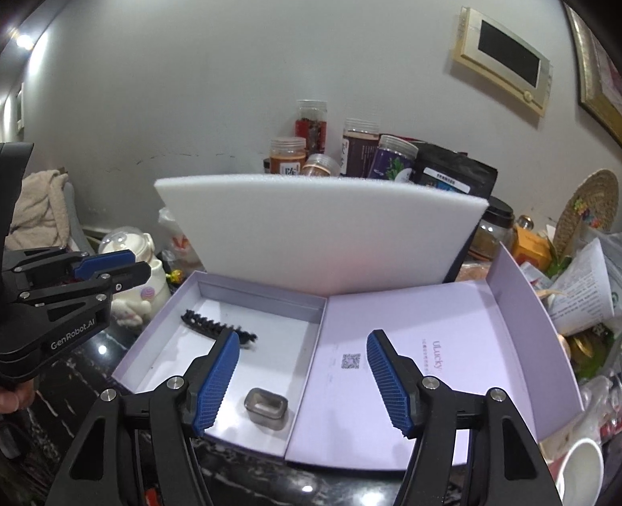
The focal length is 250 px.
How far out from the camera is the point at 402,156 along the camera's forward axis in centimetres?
30.5

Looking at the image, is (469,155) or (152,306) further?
(469,155)

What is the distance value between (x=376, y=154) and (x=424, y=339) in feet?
0.832

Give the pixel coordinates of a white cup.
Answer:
[580,470]

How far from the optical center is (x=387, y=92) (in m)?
0.378

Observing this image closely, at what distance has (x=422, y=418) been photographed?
0.194 ft

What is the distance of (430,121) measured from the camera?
38.4 centimetres

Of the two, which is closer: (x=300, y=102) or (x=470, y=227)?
(x=470, y=227)

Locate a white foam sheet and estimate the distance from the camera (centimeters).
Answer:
(320,230), 25.2 centimeters

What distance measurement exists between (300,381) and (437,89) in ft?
1.776

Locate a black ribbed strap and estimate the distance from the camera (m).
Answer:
[212,327], 0.312 m

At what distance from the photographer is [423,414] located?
0.199 feet

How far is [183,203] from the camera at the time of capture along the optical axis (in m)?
0.244

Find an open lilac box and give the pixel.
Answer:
(155, 338)

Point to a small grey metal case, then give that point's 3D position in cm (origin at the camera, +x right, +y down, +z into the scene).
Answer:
[266,406], at (-4.5, 15.5, 21.2)

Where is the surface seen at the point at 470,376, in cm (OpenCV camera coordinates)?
(14.8, 11.0, 16.9)

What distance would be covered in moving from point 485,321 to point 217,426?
32.5cm

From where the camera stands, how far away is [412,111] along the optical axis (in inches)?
15.18

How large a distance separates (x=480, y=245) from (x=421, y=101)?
0.286 metres

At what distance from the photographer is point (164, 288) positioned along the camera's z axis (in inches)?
12.30

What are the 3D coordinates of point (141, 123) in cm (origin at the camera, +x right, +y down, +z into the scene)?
(-47.3, -37.8, 50.5)

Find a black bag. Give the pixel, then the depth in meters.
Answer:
(452,174), 0.263 meters

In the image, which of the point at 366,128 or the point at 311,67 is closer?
the point at 366,128
